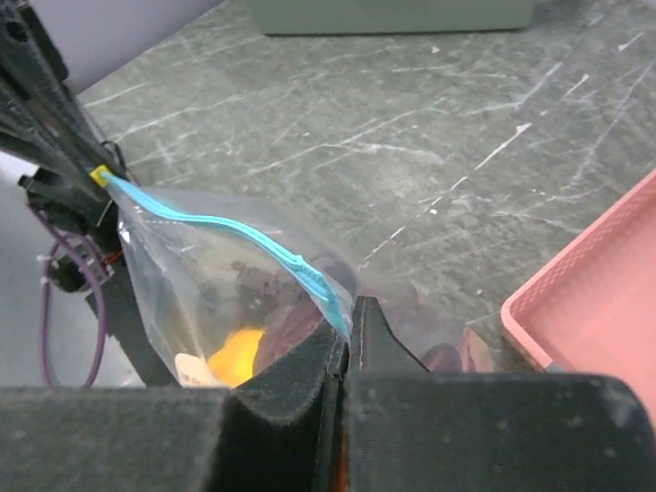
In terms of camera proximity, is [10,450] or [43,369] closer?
[10,450]

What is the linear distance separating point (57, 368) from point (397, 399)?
64.9cm

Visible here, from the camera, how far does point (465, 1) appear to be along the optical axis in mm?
626

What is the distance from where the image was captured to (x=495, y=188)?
1.884 feet

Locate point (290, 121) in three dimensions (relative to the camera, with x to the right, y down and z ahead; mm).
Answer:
(-50, -169, 676)

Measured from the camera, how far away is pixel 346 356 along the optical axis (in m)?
0.095

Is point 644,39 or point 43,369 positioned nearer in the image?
point 43,369

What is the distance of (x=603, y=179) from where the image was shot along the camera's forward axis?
0.551 metres

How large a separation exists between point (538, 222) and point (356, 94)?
0.301 m

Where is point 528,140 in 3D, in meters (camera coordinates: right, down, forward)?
(0.252, -0.132, 0.592)

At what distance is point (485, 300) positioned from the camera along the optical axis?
1.710ft

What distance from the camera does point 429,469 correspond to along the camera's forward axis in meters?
0.030

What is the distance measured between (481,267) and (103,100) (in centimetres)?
60.0

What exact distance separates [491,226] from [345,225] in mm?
172

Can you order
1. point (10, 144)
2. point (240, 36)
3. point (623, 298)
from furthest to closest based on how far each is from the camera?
point (240, 36) → point (623, 298) → point (10, 144)

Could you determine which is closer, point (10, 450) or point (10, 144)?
point (10, 450)

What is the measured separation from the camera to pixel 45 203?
0.516m

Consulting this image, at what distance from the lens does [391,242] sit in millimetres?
572

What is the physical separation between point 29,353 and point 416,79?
1.929ft

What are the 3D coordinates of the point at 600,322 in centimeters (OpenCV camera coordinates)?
(28.3, 8.0, 48.4)

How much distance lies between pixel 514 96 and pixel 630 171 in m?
0.174

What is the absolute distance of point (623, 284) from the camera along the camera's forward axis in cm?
49.4

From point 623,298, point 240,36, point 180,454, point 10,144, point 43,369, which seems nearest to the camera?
point 180,454
